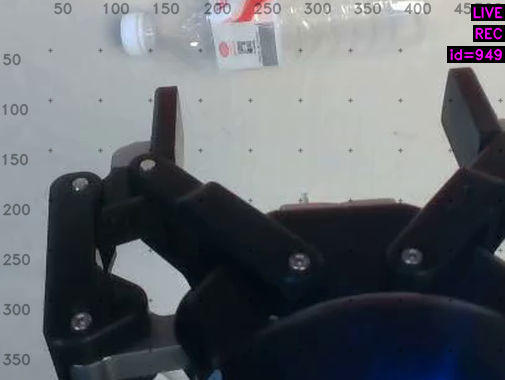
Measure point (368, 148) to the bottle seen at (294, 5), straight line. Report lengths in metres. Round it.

Roughly 0.19 meters.

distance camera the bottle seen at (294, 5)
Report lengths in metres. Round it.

Roughly 0.54 meters.

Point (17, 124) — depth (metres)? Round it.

Roughly 0.66 meters.

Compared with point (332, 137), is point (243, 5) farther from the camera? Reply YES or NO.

NO.

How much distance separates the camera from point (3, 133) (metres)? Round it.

Roughly 0.66 meters.

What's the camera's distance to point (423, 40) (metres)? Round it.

Roughly 0.63 meters.

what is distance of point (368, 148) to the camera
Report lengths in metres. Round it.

Roughly 0.69 meters.

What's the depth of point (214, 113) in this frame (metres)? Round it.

Roughly 0.66 meters.

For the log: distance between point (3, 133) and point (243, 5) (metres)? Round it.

Roughly 0.26 meters.

